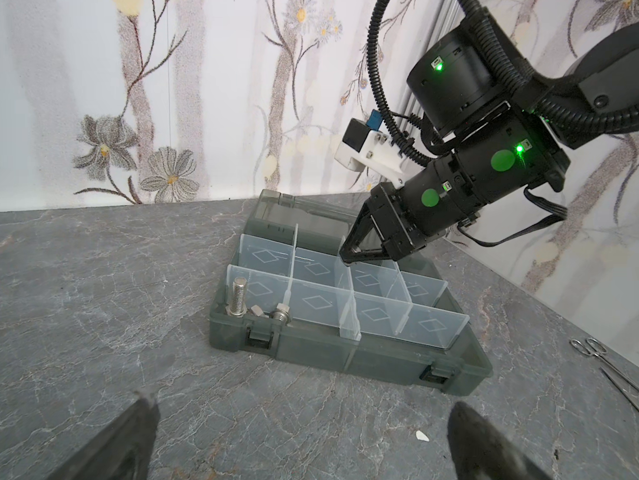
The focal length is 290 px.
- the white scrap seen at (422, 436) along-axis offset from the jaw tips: 106 millimetres
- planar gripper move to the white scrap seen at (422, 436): right 115 millimetres, down 185 millimetres
